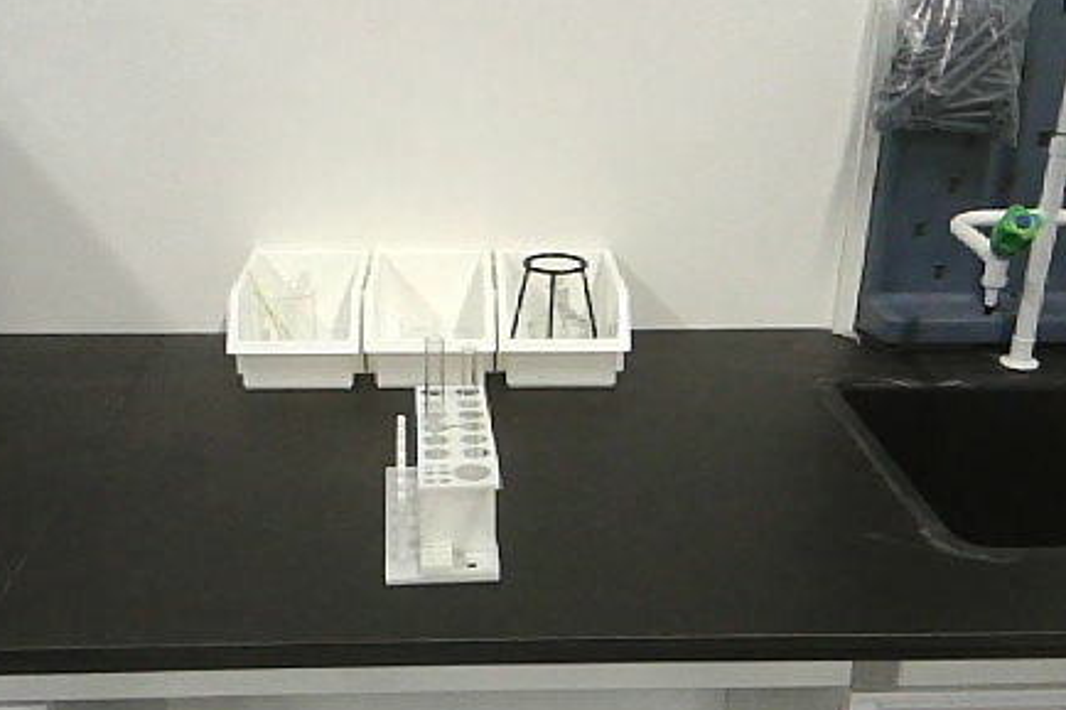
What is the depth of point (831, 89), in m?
1.52
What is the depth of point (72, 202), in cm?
156.5
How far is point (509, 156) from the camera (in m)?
1.53
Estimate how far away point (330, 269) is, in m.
1.57
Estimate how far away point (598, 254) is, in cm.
156.8
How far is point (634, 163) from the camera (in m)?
1.54
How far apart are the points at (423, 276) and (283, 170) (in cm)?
22.0
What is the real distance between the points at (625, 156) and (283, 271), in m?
0.46
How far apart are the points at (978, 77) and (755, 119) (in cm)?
26.1
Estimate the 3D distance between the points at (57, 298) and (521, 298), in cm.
61.7
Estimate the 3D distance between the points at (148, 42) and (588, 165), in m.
0.56
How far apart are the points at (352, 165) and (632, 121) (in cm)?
35.8
